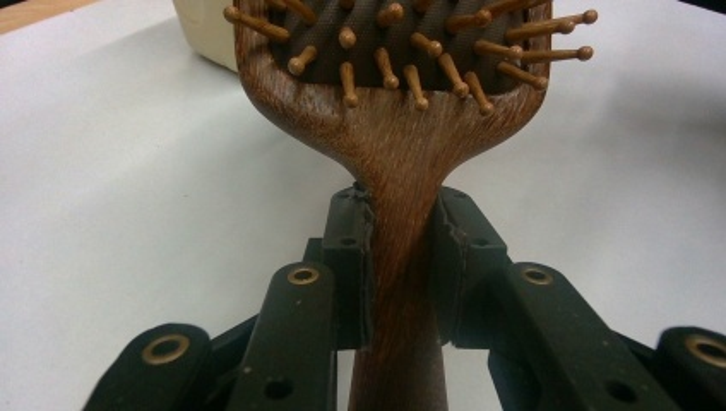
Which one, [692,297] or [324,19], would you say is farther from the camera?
[692,297]

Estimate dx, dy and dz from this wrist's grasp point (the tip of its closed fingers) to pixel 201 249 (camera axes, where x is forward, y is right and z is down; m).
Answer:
(0.064, -0.087, 0.013)

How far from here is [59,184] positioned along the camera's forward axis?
0.196 metres

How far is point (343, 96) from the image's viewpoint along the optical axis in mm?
89

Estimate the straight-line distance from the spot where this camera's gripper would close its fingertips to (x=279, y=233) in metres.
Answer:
0.088

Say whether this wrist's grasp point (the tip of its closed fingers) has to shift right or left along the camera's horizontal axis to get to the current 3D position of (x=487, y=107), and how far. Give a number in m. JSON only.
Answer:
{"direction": "right", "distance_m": 0.019}

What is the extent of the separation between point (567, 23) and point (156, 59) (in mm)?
284

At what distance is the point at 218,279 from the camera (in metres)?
0.168

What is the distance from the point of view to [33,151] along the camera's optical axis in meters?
0.210

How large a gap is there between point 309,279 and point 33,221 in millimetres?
188

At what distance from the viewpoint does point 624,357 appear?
2.04 inches

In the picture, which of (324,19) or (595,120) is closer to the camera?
(324,19)

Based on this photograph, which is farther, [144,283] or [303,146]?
[303,146]

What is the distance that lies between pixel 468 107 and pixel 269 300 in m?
0.064

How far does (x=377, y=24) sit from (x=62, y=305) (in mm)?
171

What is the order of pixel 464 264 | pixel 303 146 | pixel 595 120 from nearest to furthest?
pixel 464 264, pixel 303 146, pixel 595 120

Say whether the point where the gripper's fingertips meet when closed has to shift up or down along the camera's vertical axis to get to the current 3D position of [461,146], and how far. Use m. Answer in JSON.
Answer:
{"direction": "up", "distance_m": 0.022}

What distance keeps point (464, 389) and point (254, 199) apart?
0.440 feet

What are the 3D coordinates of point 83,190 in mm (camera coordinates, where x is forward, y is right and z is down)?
(195, -148, -8)

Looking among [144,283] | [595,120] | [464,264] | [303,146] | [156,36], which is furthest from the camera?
[156,36]

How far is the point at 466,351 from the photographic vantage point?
0.506ft

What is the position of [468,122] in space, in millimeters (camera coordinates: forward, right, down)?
(91, 26, -20)

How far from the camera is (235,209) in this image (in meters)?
0.193

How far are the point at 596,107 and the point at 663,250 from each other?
121 mm

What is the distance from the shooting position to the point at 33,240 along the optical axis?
0.574 feet

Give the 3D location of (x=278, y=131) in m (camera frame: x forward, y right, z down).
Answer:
(0.232, -0.053, -0.047)

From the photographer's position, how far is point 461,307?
76 millimetres
